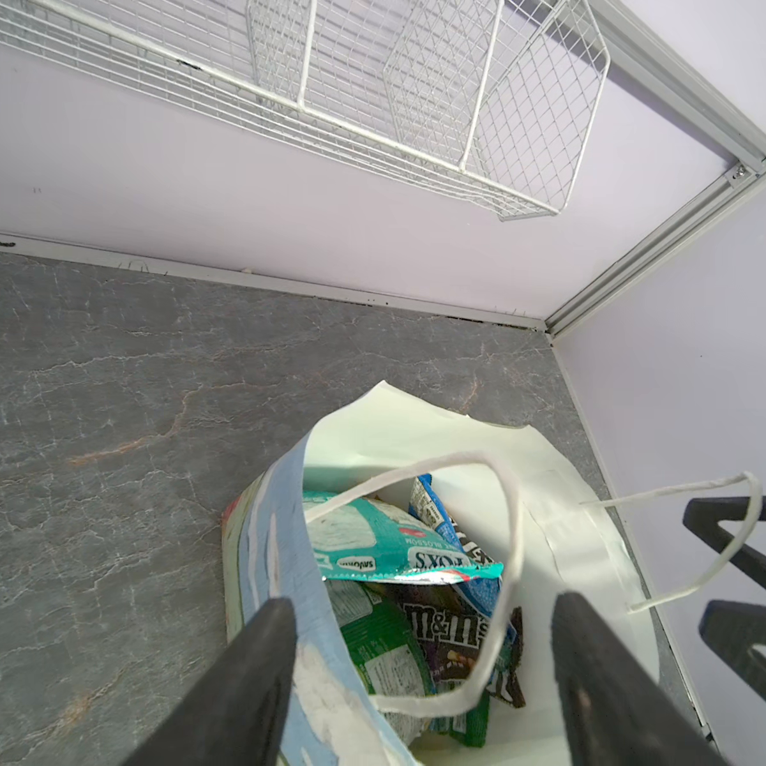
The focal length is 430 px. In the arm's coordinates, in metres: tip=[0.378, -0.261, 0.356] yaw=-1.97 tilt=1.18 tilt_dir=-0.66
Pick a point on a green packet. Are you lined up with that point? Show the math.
Green packet: pixel (373, 544)
Spot straight below the gripper: (184, 689)
Offset right in the picture ≈ 0.059 m
Offset up in the picture ≈ 0.062 m
Picture right, in the arm's axes = (cos(yaw), sin(yaw)) = (cos(-1.97), sin(-1.97)) = (-0.389, -0.921)
Picture up, in the arm's axes = (-sin(yaw), cos(yaw)) = (0.921, -0.389)
Move = offset right × picture right + offset up × picture up = 0.059 × (-0.389, -0.921) + 0.062 × (0.921, -0.389) = (0.034, -0.078) m
Target = tip + move = (0.378, -0.261) + (0.034, -0.078) = (0.412, -0.339) m
Length of the move = √(0.034² + (-0.078)²) = 0.085 m
Lined up (within 0.02 m)? 0.085 ≥ 0.02, so no
